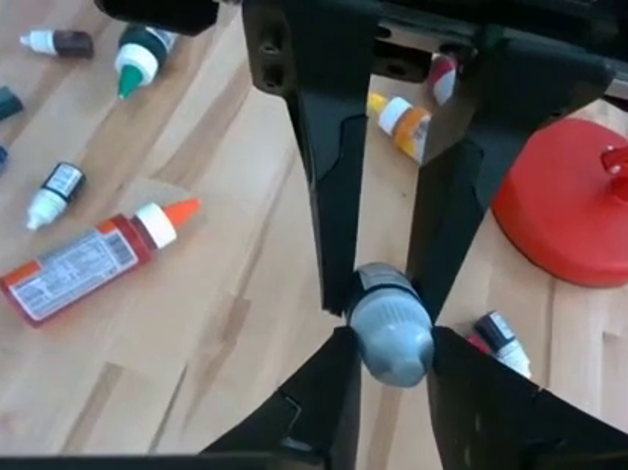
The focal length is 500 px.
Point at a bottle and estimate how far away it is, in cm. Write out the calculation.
Location: (56, 279)
Edge pixels: (12, 306), (196, 199)
Size in the image = √((196 - 12)² + (306 - 199)²) = 213 px
Real size ≈ 12.0 cm
Depth = focal length · real size / size in the image = 500 · 12.0 / 213 = 28.2 cm
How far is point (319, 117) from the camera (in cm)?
11.5
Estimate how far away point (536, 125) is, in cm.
12.0
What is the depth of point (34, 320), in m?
0.271
